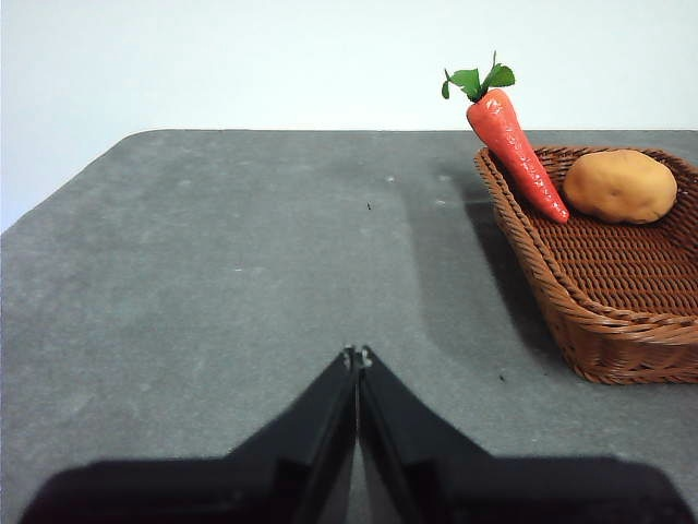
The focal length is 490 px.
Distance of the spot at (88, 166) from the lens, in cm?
Maybe 60.4 centimeters.

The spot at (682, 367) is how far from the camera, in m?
0.282 meters or so.

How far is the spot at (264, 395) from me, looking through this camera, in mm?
Somewhere near 287 millimeters.

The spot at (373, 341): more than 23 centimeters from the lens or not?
yes

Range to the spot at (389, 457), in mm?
Estimated at 83 millimeters.

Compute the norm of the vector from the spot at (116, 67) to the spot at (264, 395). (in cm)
Roughly 59.2 centimeters.

